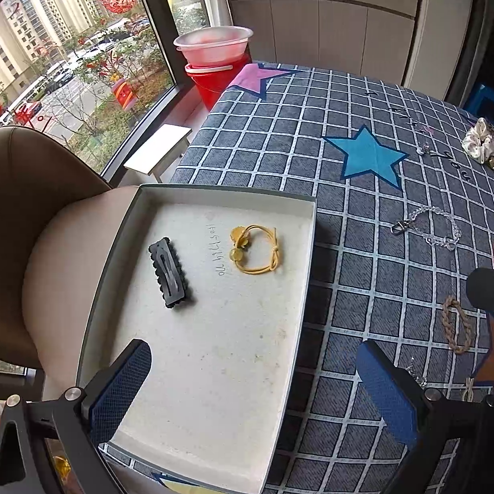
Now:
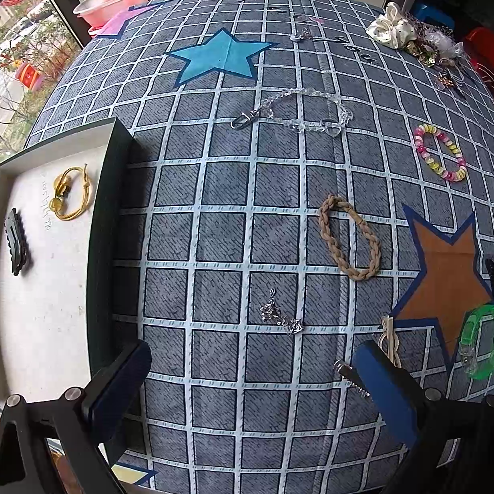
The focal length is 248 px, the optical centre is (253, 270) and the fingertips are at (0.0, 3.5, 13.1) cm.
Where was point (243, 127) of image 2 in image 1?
[399, 234]
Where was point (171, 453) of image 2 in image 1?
[307, 482]
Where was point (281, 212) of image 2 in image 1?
[422, 304]
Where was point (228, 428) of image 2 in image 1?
[363, 457]
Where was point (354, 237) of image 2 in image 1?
[458, 325]
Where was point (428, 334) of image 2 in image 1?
[489, 391]
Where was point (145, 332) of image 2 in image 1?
[319, 382]
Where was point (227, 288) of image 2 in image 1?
[387, 354]
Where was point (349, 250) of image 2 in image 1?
[455, 333]
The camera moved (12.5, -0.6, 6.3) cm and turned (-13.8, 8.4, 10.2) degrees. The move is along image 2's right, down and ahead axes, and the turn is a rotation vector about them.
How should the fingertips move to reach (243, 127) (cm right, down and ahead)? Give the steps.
Same point in image 1: (399, 234)
Lens distortion: too large to triangulate
Depth ≈ 18.8 cm
Right of the camera ≈ -0.8 cm
Down from the camera ≈ -12.3 cm
From the fingertips = (right, down, depth) − fingertips = (-0.8, -12.3, 18.8) − (0.0, 3.5, 13.1) = (-0.8, -15.8, 5.7) cm
Is that point where the fingertips would close? no
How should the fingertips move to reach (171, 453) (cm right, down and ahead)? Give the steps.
Same point in image 1: (307, 482)
Lens distortion: too large to triangulate
Depth ≈ 16.0 cm
Right of the camera ≈ -7.0 cm
Down from the camera ≈ 15.6 cm
From the fingertips = (right, down, depth) − fingertips = (-7.0, 15.6, 16.0) − (0.0, 3.5, 13.1) = (-7.0, 12.1, 2.9) cm
Is that point where the fingertips would close? no
